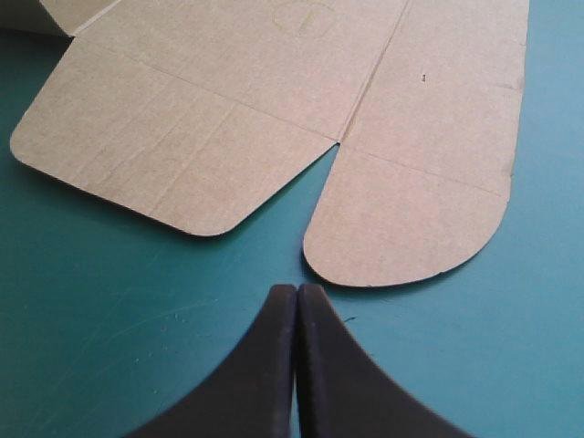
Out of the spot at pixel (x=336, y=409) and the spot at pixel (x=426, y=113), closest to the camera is the spot at pixel (x=336, y=409).
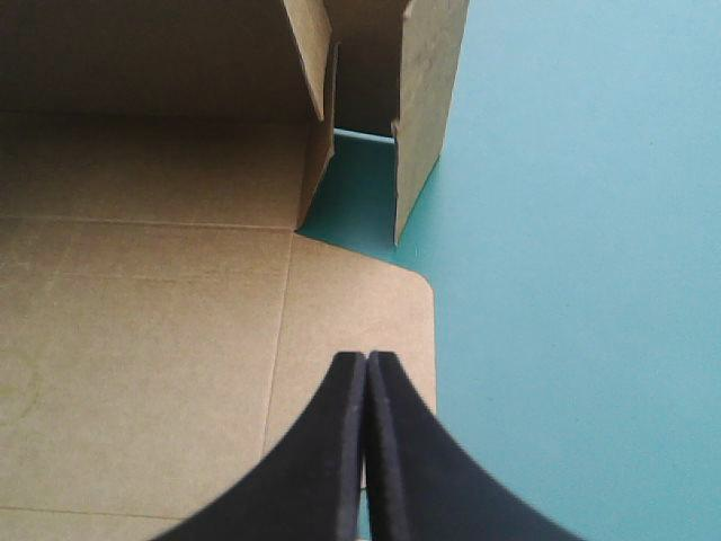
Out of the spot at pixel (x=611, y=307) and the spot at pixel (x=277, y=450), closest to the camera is the spot at pixel (x=277, y=450).
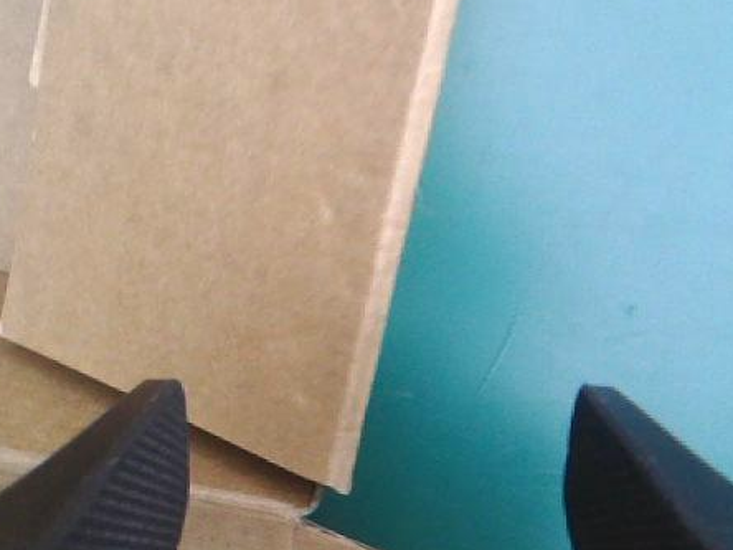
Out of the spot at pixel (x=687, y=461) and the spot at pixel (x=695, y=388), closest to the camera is the spot at pixel (x=687, y=461).
